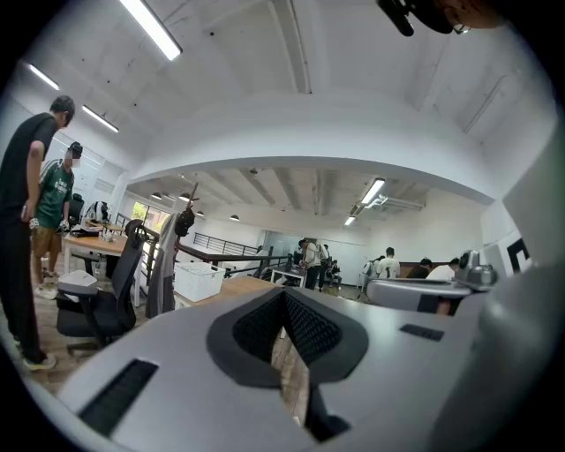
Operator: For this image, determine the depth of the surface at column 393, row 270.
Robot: Roughly 2.11 meters.
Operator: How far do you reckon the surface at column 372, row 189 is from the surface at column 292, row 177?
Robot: Looks like 2.50 meters.
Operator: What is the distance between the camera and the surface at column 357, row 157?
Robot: 0.99 meters from the camera.
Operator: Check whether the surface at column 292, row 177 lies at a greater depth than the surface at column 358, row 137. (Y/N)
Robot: Y
